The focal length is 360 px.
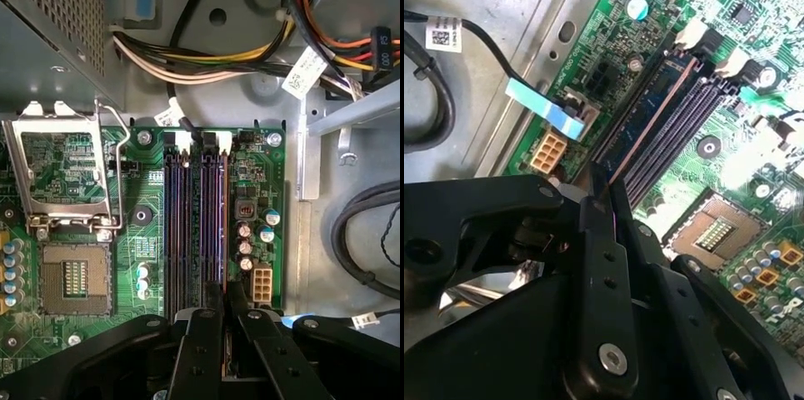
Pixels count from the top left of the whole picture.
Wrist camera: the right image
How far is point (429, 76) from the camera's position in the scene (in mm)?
156

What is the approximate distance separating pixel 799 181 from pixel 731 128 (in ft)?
0.164

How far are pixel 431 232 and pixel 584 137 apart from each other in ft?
0.344

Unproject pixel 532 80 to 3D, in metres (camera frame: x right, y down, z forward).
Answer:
(-0.034, -0.056, 0.166)

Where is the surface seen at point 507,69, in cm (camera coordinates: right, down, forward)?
(-4.0, -5.5, 14.7)

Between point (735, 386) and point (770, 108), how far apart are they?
5.32 inches

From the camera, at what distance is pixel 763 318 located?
0.795ft

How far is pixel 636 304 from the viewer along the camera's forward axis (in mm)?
91

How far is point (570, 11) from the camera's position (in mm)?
152

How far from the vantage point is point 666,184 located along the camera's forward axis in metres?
0.186

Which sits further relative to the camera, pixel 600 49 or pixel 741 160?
pixel 741 160

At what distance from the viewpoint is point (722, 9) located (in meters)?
0.145

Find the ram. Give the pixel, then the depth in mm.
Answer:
(646, 116), 159 mm

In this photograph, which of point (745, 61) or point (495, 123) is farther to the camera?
point (495, 123)

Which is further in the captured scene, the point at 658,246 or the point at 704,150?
the point at 704,150

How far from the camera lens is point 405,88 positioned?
16.9cm

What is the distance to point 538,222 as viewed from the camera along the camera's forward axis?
107 millimetres

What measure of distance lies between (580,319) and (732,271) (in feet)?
0.560
